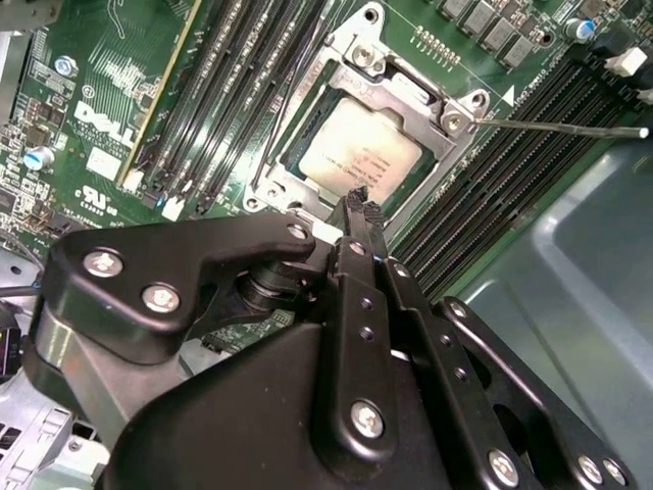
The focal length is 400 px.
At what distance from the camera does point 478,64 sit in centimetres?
16.1

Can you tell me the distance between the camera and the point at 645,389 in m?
0.123

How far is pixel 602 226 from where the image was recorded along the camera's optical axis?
16.9 centimetres

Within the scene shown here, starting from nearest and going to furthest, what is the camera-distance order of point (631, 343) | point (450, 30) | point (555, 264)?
1. point (631, 343)
2. point (450, 30)
3. point (555, 264)

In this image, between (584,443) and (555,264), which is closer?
(584,443)

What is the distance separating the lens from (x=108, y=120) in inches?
6.84

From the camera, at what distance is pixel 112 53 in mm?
160

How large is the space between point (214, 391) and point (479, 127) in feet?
0.507

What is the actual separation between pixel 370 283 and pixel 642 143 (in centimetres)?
14.7

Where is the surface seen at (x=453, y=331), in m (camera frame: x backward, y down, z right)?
(-0.101, 0.022, 0.032)

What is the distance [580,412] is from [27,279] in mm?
281

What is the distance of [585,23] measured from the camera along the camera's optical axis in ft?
0.480

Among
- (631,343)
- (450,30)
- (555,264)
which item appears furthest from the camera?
(555,264)

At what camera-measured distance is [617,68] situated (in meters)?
0.146

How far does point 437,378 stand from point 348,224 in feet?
0.238

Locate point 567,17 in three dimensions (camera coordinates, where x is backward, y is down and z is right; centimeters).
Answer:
(-15.2, -8.6, 9.3)

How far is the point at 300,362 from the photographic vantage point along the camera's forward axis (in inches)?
3.05

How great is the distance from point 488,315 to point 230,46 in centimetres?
16.6

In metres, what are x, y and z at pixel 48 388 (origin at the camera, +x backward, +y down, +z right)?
(-0.076, 0.028, -0.053)

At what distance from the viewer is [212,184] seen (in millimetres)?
186

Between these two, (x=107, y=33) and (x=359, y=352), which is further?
(x=107, y=33)

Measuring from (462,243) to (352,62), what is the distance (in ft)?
0.332
